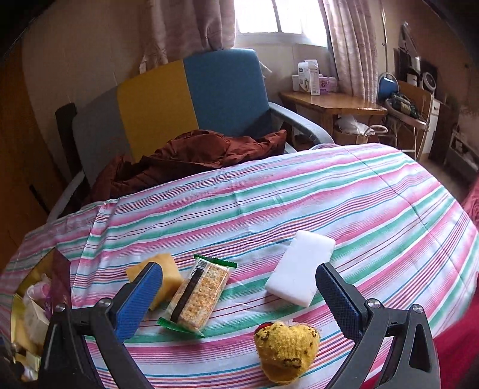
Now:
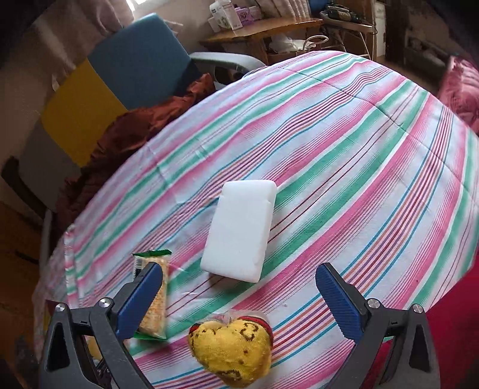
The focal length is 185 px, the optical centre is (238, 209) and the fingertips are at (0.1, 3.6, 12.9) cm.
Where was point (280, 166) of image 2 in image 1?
[338, 232]
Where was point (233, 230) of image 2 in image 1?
[301, 265]
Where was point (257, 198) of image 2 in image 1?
[321, 249]
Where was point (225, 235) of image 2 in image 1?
[292, 267]
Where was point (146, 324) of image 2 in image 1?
[190, 317]
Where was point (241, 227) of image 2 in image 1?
[307, 264]
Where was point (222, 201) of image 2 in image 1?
[294, 242]
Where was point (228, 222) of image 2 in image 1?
[296, 259]
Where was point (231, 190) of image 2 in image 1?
[302, 236]
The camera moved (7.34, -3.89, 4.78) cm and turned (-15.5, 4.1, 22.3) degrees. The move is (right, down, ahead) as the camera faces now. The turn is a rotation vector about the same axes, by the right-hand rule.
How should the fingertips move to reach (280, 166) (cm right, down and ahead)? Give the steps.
Same point in image 1: (338, 232)
Lens distortion: too large to triangulate
Depth ≈ 20.3 cm
Right of the camera ≈ 4.8 cm
Down from the camera ≈ -5.0 cm
Offset = (right, down, depth) - fingertips = (4.8, -5.0, 20.3) - (0.1, 3.6, 12.9) = (4.7, -8.6, 7.4) cm
Between the fingers? no
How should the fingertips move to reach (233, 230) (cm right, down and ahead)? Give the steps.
Same point in image 1: (301, 265)
Lens distortion: too large to triangulate
Depth ≈ 16.8 cm
Right of the camera = (x - centre x) * depth / focal length = (233 - 238) * 16.8 / 185 = -0.5 cm
Down from the camera = (y - centre y) * depth / focal length = (230 - 209) * 16.8 / 185 = 1.9 cm
Offset = (right, down, depth) - fingertips = (-0.5, 1.9, 16.8) - (0.1, 3.6, 12.9) = (-0.6, -1.7, 3.9) cm
Between the fingers? no
